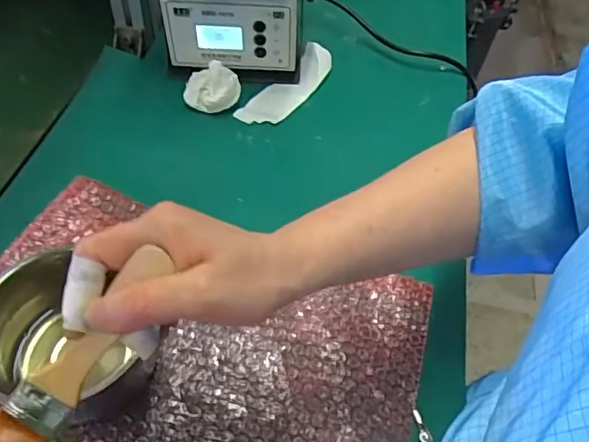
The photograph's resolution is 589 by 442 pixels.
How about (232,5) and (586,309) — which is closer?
(586,309)

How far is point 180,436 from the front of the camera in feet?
1.211

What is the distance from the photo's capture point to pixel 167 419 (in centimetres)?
37.6

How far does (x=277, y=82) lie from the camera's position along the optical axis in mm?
641

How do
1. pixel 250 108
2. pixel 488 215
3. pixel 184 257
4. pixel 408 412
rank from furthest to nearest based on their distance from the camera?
pixel 250 108, pixel 408 412, pixel 488 215, pixel 184 257

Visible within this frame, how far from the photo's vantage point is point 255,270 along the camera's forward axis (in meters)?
0.249

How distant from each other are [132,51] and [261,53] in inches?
7.11

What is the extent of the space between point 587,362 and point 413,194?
147 mm

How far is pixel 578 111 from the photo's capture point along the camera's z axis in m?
0.250

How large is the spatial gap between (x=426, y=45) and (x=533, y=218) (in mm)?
1687

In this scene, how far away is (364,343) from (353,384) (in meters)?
0.038

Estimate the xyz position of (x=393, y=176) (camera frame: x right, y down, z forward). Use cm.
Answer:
(6.1, -2.7, 31.6)

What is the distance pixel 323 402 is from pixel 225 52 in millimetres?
419

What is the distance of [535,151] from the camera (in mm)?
284

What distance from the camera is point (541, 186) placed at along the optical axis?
0.939 feet

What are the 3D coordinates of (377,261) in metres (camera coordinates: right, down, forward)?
(0.048, 0.023, 0.295)

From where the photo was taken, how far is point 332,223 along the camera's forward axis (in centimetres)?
27.9

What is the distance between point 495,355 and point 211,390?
1037mm

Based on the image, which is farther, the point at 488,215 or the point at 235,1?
the point at 235,1

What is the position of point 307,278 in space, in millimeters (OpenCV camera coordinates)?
(7, 30, 268)

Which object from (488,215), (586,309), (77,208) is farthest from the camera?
(77,208)

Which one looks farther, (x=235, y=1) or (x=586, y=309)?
(x=235, y=1)

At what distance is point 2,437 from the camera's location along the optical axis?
256mm
